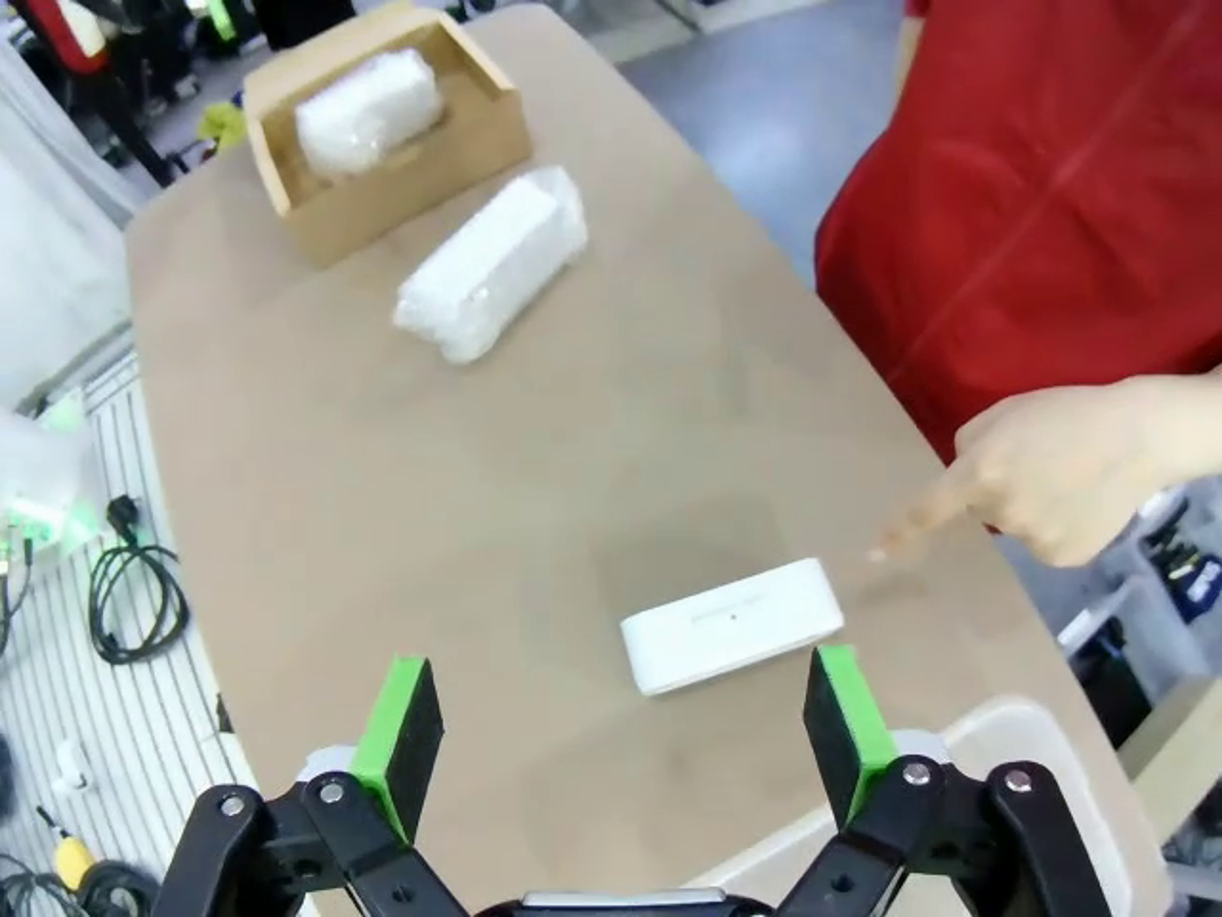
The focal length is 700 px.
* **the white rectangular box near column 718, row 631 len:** 131 mm.
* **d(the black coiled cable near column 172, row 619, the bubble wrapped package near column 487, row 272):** 523 mm.
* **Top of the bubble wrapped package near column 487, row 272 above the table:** 83 mm.
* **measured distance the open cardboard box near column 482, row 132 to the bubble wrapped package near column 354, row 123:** 138 mm.
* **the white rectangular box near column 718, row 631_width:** 50 mm.
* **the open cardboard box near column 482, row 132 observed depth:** 579 mm.
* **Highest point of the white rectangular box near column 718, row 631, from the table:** 72 mm.
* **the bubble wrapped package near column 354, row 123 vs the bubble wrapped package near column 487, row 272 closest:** The bubble wrapped package near column 487, row 272.
